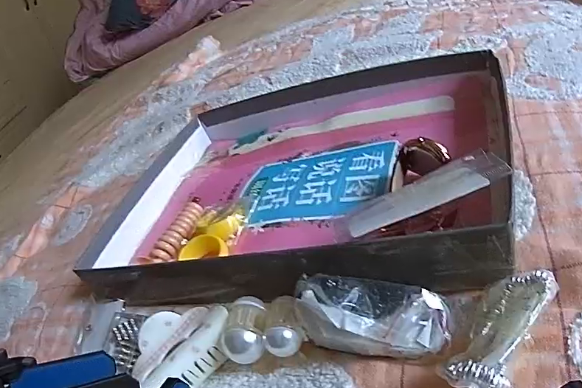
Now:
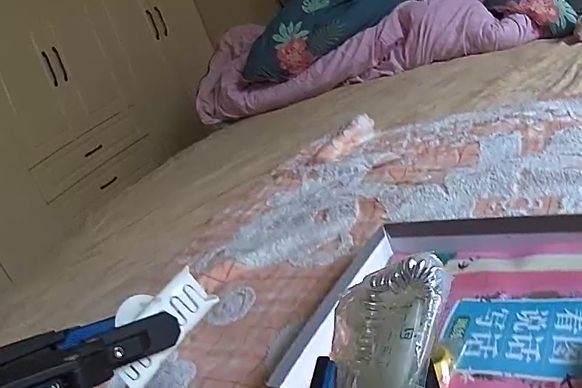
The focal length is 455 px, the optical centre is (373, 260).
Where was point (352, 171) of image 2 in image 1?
[192, 87]
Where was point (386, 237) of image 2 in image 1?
[201, 127]
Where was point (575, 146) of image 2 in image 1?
[406, 26]
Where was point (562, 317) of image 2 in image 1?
[358, 160]
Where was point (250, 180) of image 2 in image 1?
[106, 119]
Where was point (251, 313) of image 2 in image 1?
[87, 226]
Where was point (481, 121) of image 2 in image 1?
[320, 22]
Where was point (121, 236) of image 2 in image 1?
out of view
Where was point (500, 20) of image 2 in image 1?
out of view
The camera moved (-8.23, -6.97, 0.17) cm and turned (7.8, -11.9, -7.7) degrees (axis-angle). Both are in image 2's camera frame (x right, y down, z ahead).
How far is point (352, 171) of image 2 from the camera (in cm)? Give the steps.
Match in image 1: (192, 87)
Lens distortion: too large to triangulate
Depth by eye ~ 74.3 cm
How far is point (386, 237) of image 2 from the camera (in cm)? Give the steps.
Match in image 1: (201, 127)
Lens distortion: too large to triangulate
Depth by eye ~ 48.0 cm
